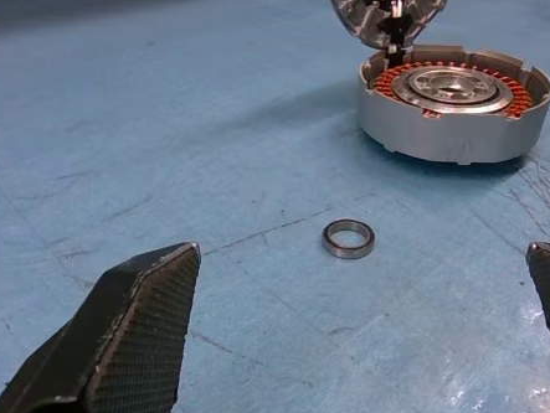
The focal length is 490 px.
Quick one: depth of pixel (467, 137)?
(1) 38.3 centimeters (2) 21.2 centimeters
2
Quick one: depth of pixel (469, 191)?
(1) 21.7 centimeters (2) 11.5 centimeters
1
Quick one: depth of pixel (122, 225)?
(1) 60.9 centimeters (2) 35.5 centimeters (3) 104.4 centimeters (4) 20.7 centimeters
4
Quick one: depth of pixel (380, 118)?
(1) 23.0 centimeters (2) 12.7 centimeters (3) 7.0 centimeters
1
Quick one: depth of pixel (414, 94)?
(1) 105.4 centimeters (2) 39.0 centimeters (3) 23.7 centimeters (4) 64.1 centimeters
3
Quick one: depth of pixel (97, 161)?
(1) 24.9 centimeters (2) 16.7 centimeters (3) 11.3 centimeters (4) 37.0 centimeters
1
